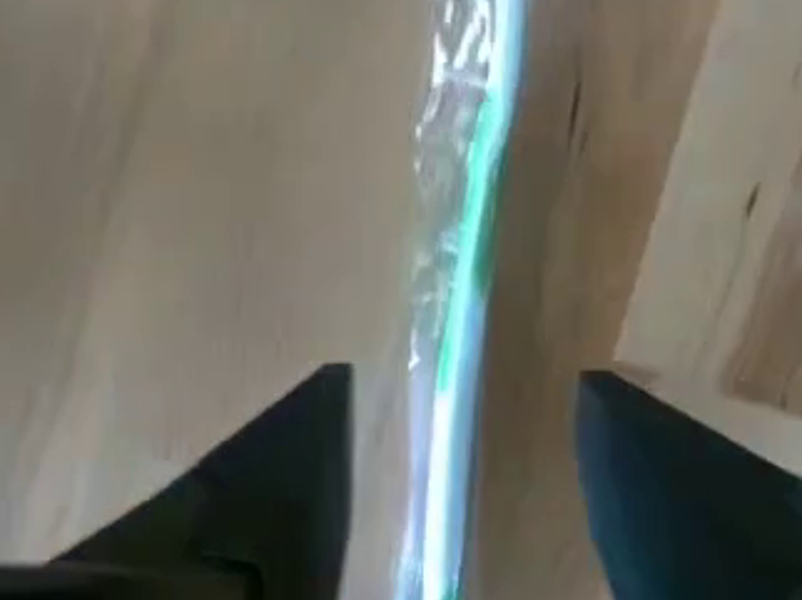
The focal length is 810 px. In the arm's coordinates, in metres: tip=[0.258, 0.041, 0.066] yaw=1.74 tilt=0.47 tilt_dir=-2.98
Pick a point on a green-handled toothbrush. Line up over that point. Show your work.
Green-handled toothbrush: pixel (459, 297)
Going straight down, the gripper lands at: (444, 406)
Offset right in the picture ~ 0.003 m
Offset up in the picture ~ 0.022 m
Picture right, in the arm's axes = (cos(yaw), sin(yaw)) = (cos(1.74), sin(1.74)) = (-0.168, 0.986)
Picture up, in the arm's axes = (-sin(yaw), cos(yaw)) = (-0.986, -0.168)
Move = offset right * picture right + offset up * picture up = 0.003 * (-0.168, 0.986) + 0.022 * (-0.986, -0.168) = (-0.022, -0.001) m
New position = tip + move = (0.258, 0.041) + (-0.022, -0.001) = (0.236, 0.040) m
Distance to move = sqrt((-0.022)**2 + (-0.001)**2) = 0.022 m
Already lined up (within 0.02 m)? 0.022 >= 0.02, so no
